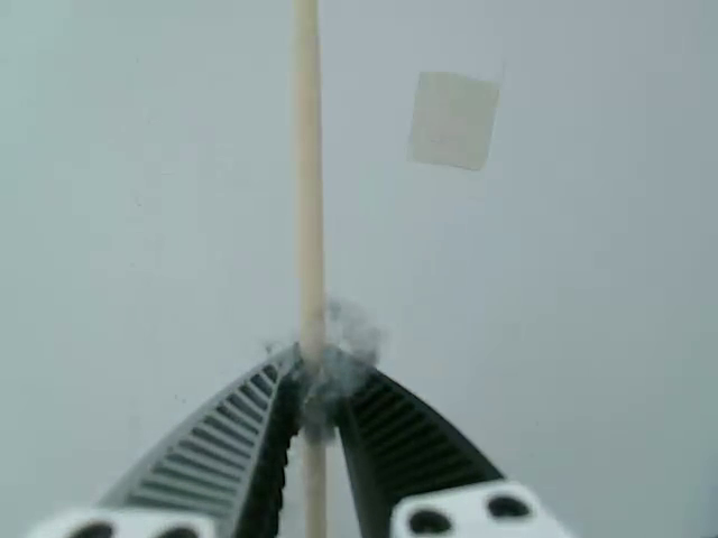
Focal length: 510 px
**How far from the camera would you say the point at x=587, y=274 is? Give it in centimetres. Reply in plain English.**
The point at x=587, y=274 lies at roughly 36.7cm from the camera.

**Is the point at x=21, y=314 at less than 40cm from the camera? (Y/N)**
Y.

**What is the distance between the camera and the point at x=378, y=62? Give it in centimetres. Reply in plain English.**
The point at x=378, y=62 appears at a camera distance of 30.0cm.

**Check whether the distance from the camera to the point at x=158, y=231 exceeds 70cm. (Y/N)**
N.

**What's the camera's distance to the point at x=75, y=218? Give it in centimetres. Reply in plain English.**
The range from the camera to the point at x=75, y=218 is 28.4cm.

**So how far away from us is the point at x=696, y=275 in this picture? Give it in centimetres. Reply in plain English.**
The point at x=696, y=275 sits 38.7cm from the camera.

